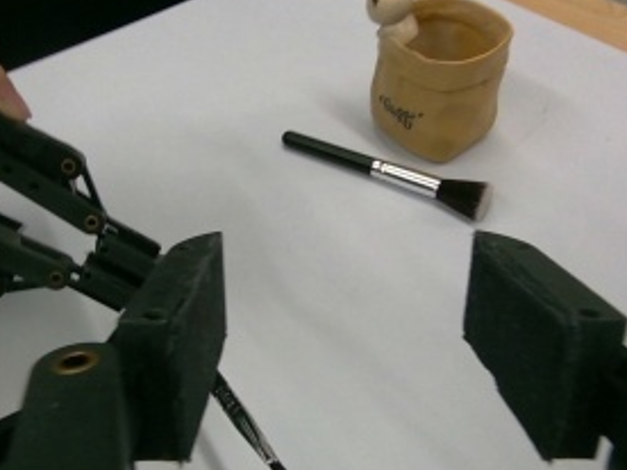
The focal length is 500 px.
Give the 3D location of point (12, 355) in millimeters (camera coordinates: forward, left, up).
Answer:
(274, 170, -68)

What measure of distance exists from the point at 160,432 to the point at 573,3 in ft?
1.764

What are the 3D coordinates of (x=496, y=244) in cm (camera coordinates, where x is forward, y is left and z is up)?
(9.6, -3.5, -0.2)

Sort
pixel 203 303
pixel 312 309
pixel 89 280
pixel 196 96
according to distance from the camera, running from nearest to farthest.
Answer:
pixel 203 303 → pixel 89 280 → pixel 312 309 → pixel 196 96

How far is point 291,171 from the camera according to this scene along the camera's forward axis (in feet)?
1.121

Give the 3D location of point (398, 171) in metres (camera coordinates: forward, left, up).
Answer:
(0.316, -0.054, 0.041)

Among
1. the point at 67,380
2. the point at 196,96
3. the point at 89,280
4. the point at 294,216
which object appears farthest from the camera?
the point at 196,96

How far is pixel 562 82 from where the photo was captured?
1.210ft

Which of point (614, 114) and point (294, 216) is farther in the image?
point (614, 114)

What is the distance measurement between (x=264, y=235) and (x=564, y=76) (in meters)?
0.259

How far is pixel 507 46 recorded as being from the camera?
27.9 cm

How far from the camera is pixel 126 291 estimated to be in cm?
19.6

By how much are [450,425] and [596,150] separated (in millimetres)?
210

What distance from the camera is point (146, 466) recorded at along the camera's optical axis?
229 millimetres

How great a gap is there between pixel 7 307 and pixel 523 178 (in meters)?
0.330

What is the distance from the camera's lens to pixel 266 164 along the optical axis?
34.9 cm

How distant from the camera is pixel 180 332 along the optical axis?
72 millimetres

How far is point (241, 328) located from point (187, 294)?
19.6cm

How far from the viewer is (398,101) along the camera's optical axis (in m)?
0.309

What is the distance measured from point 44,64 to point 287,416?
16.60 inches

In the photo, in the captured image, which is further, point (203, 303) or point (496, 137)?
point (496, 137)

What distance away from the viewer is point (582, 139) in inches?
13.03
